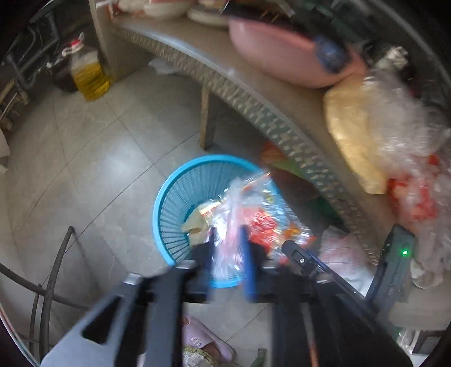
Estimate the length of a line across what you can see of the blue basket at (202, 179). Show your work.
True span ≈ 21.7 cm
Edges: (156, 244), (229, 155)
Apparent span = sqrt((229 - 156)^2 + (244 - 155)^2) = 115 px
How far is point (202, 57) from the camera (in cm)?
22.1
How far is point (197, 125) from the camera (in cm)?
59.5
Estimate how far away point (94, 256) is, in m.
0.421
